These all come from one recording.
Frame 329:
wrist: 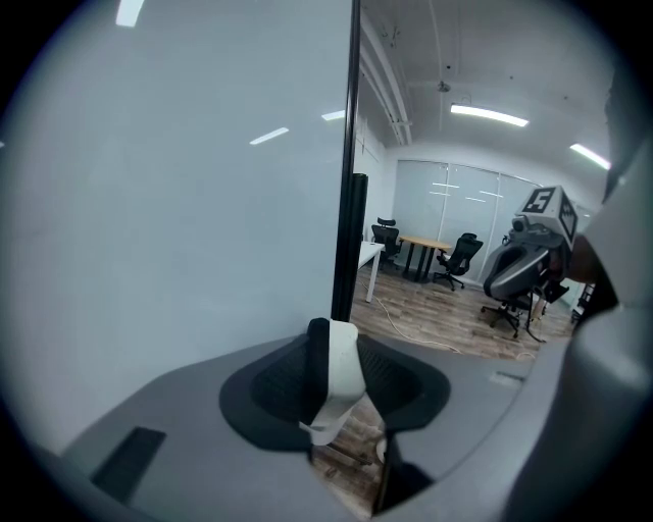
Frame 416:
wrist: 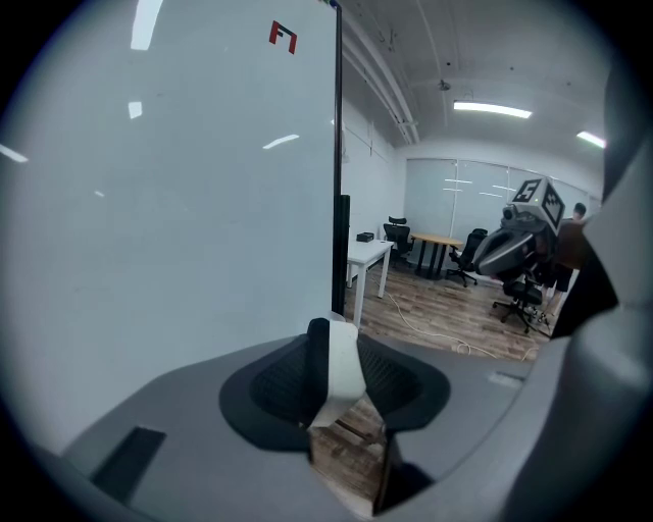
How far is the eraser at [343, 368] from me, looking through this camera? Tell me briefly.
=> The depth is 8.7 centimetres.
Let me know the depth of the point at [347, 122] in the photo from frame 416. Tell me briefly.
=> Its depth is about 158.1 centimetres.
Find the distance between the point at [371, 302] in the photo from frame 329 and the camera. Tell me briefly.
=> I'd estimate 199.5 centimetres.
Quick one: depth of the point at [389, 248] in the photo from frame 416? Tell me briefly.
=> That's 174.5 centimetres.
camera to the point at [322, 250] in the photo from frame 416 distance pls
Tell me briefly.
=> 27.7 centimetres, roughly.
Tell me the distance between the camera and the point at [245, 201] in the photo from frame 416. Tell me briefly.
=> The depth is 14.6 centimetres.
